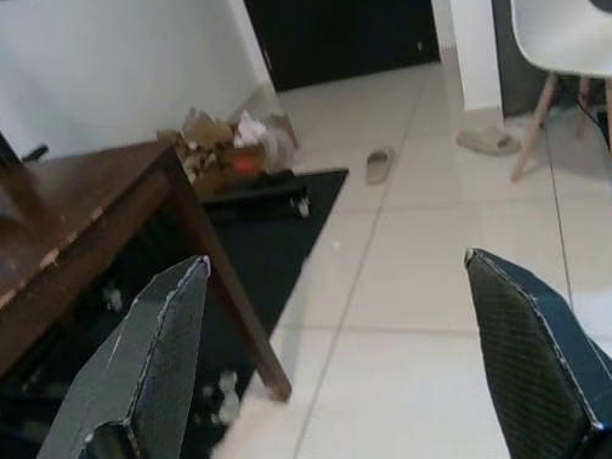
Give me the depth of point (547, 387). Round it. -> 8 centimetres.
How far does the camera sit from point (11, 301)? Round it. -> 53 centimetres.
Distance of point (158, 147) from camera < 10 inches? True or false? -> False.
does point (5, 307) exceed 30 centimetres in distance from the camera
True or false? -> True.
